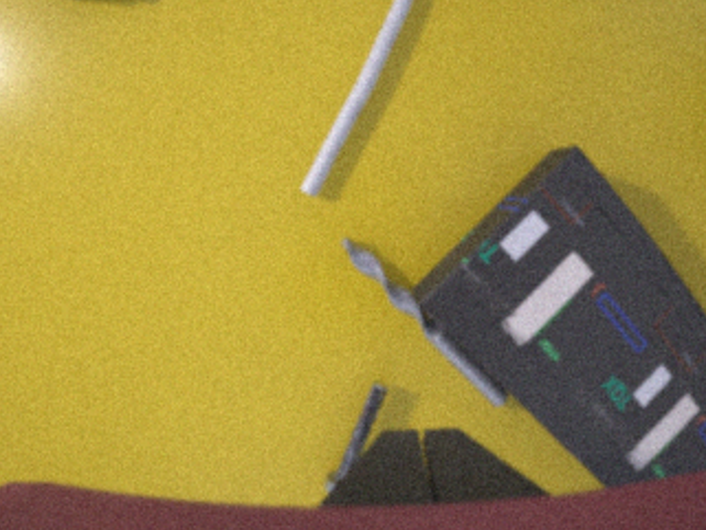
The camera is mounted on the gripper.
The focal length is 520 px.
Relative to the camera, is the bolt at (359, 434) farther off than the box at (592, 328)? Yep.
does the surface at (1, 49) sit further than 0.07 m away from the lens Yep.
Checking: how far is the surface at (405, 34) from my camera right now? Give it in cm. 15.7 cm.
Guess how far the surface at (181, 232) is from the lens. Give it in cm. 16.8 cm.
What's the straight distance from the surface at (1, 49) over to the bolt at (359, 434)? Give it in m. 0.198 m.
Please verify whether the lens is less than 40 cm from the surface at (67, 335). Yep.
